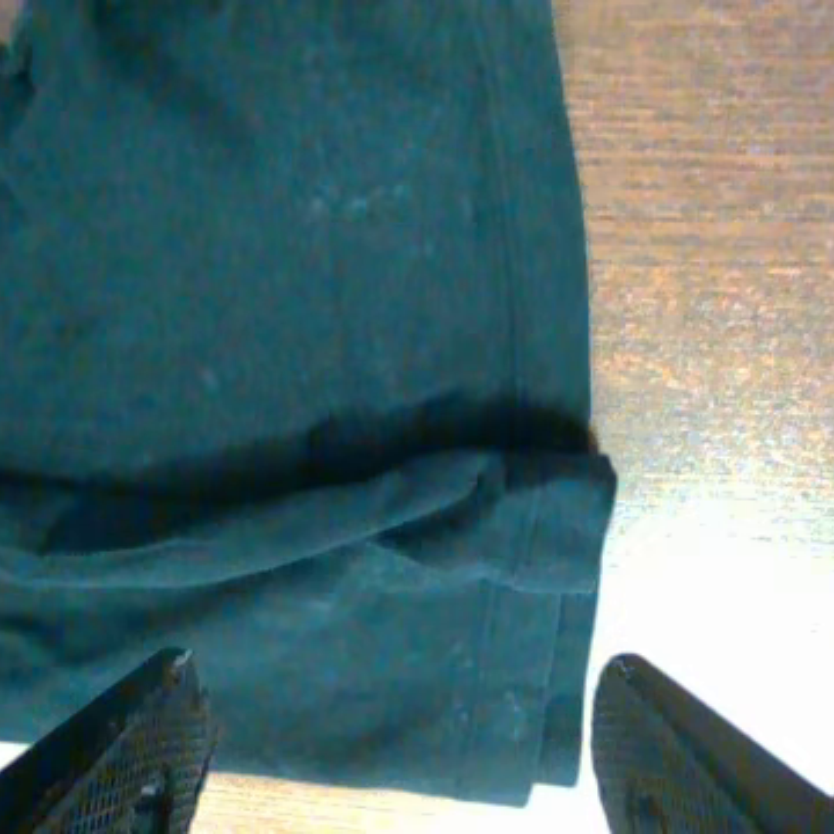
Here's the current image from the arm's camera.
Input: Sideways adjustment for the cloth seen at (128, 293)? A rough figure will do.
Output: Left: 89 millimetres.
Input: Would the cloth seen at (128, 293) remain out ahead of the end effector after it moves 100 millimetres forward?
Output: Yes.
